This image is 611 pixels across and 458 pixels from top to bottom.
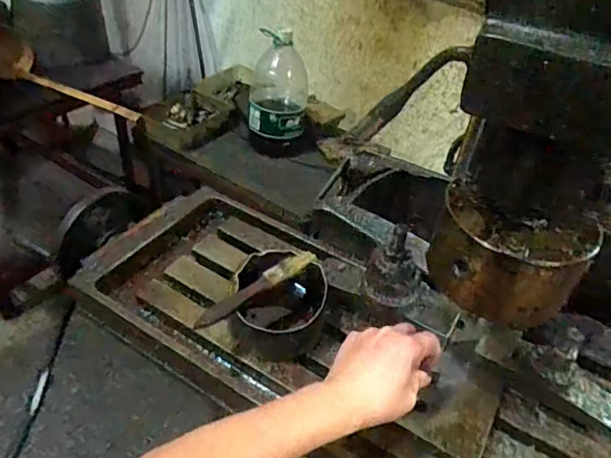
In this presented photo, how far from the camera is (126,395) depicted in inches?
62.78

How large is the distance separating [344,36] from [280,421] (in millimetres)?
1647

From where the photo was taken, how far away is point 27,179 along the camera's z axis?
2179mm

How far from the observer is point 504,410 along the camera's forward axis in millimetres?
514

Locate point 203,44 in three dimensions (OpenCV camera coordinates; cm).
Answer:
(-43.2, -77.9, 215.2)

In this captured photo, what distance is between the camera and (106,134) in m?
2.534

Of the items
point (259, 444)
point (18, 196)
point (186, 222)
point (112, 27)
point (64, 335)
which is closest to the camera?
point (259, 444)

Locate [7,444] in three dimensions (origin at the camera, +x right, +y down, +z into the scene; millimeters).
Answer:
(-818, 591, 1397)

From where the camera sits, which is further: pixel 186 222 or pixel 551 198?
pixel 186 222

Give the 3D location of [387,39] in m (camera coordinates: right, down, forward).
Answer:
(0.275, -0.637, 1.713)

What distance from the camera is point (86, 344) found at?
60.74 inches

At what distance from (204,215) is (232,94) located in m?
1.188

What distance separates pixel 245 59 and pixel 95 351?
1299 mm

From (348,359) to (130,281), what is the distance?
337 millimetres

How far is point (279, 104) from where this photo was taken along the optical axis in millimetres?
1574

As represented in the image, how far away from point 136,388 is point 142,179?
2.561 feet

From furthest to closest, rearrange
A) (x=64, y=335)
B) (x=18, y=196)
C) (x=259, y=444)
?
(x=18, y=196)
(x=64, y=335)
(x=259, y=444)

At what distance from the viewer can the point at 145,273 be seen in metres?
0.659

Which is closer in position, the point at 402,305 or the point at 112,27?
the point at 402,305

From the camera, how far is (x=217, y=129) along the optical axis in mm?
1733

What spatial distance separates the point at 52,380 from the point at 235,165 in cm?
87.2

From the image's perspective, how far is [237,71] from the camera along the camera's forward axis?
6.408ft

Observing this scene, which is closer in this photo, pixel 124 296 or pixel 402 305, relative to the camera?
pixel 402 305
